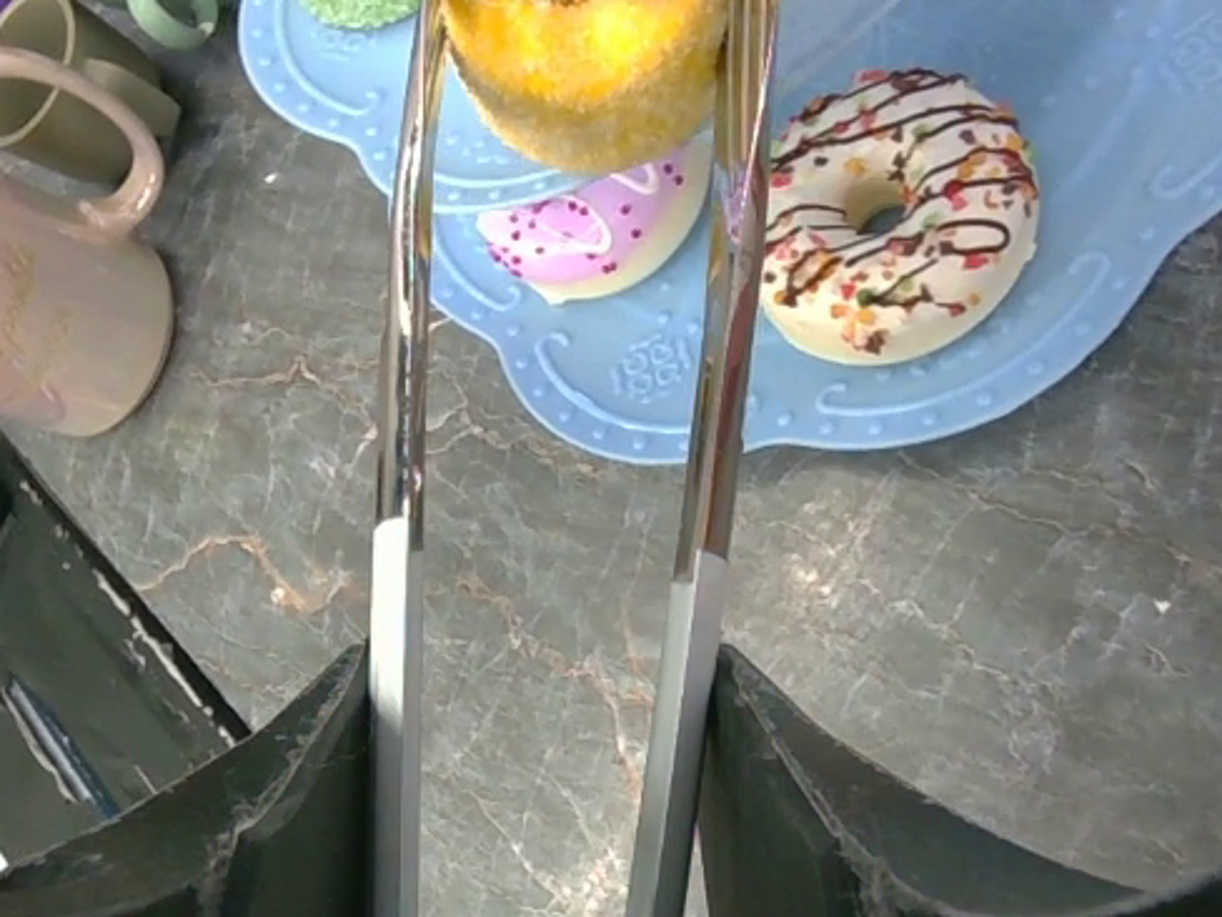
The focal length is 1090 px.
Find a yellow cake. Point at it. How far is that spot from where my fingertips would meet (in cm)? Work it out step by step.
Where the fingertips would meet: at (543, 667), depth ≈ 15.0 cm
Yellow cake: at (587, 21), depth ≈ 14.0 cm
Forward = object depth - fingertip depth = 14.0 - 15.0 = -1.0 cm
Right of the fingertips ≈ 0.6 cm
Down from the fingertips ≈ -8.5 cm
Distance = √(forward² + right² + down²) = √((-1.0)² + 0.6² + (-8.5)²) = 8.6 cm
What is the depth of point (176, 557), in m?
0.406
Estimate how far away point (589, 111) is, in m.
0.148
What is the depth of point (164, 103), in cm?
42.1
